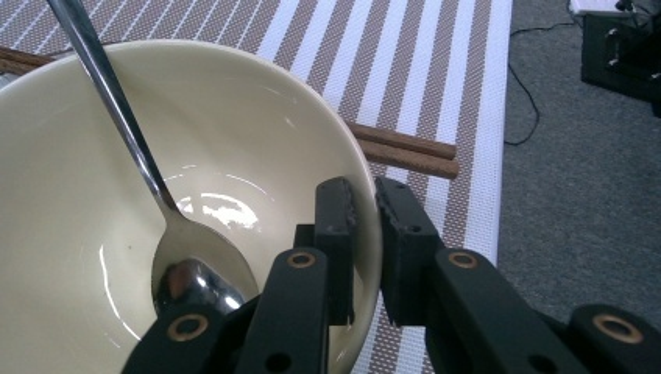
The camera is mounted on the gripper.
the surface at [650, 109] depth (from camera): 1076 millimetres
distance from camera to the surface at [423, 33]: 218 millimetres
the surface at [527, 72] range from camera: 1083 millimetres
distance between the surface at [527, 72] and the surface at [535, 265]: 627 millimetres
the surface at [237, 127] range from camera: 131 millimetres
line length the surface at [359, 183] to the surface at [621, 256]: 1105 millimetres
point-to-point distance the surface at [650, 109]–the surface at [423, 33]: 1304 millimetres
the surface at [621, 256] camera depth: 879 millimetres
